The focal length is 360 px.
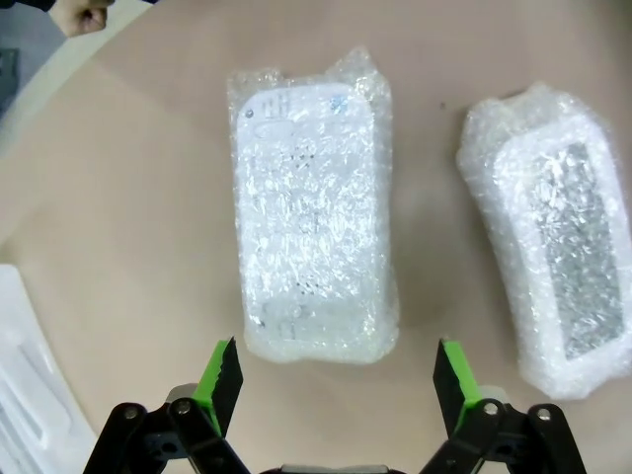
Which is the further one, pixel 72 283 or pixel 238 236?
pixel 72 283

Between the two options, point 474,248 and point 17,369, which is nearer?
point 474,248

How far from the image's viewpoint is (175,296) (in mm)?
265

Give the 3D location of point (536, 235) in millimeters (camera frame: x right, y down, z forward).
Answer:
(105, -4, 148)

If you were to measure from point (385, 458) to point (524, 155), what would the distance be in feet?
0.785

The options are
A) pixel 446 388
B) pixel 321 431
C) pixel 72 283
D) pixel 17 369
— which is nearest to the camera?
pixel 446 388

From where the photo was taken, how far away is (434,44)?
188mm

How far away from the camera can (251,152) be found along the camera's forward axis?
17.3 cm

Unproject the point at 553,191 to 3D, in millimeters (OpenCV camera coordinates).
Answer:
(112, -25, 143)

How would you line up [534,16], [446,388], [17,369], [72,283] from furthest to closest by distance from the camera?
[17,369] → [72,283] → [534,16] → [446,388]

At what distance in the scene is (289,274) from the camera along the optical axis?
0.592 feet

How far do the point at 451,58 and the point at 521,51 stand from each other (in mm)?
48

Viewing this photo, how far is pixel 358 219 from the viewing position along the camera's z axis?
16.7 cm

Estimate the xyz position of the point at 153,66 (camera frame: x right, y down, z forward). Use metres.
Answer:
(-0.127, -0.139, 0.236)

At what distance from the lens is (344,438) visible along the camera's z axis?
25.2cm

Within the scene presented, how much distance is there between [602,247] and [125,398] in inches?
16.09

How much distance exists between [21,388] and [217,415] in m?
0.416

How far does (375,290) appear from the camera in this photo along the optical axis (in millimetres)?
172

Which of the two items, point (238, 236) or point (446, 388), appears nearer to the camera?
point (446, 388)

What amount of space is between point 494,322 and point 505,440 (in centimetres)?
14.2

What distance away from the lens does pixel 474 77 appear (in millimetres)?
186

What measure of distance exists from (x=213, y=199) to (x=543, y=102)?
8.31 inches

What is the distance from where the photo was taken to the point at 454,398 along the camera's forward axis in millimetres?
105
